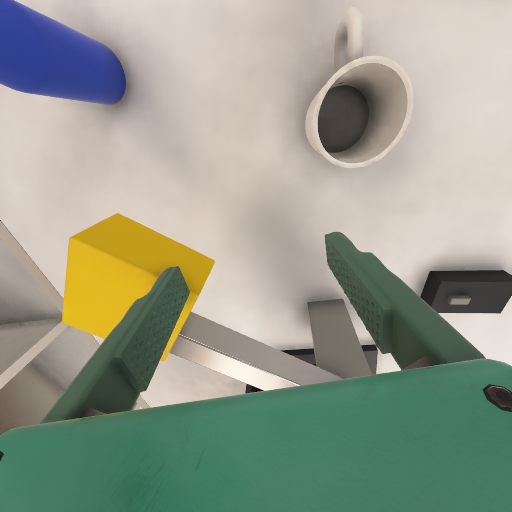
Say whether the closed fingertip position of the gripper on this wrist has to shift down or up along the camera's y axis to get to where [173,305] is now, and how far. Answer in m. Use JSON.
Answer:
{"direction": "down", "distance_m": 0.023}

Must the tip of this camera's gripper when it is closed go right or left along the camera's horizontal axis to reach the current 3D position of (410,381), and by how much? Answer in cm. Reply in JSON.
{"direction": "right", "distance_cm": 3.0}

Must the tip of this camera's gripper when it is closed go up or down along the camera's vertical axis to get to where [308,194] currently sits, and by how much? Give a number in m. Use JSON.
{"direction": "up", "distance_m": 0.087}

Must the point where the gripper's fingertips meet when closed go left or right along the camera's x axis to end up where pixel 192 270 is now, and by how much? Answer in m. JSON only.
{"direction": "left", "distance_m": 0.047}

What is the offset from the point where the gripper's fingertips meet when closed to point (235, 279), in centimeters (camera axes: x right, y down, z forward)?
(-3.3, 3.4, 22.8)

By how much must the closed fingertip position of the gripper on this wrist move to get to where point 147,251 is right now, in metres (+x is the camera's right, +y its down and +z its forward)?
(-0.079, -0.009, 0.018)

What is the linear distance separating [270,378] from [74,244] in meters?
0.192

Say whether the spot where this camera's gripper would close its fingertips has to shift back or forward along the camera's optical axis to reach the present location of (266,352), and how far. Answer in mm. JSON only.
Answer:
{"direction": "forward", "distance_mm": 77}

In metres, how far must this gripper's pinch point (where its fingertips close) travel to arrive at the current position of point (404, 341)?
0.093

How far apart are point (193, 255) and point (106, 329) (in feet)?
0.303

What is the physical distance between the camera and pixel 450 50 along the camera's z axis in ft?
0.707

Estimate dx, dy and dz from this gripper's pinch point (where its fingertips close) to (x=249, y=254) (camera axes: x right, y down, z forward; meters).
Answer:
(-0.008, -0.008, 0.202)

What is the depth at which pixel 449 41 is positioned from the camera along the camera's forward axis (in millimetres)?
213

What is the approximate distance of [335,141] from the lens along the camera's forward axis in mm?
257

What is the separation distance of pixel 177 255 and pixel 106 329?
0.085 metres

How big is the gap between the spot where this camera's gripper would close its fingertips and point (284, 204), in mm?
180

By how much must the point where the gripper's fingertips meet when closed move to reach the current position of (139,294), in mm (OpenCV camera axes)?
(-82, 22, 13)

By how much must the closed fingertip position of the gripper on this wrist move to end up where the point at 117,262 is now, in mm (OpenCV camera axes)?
(-90, -1, 1)

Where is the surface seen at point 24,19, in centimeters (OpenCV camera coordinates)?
(-15.8, -16.1, 15.1)

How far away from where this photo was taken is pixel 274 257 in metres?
0.347
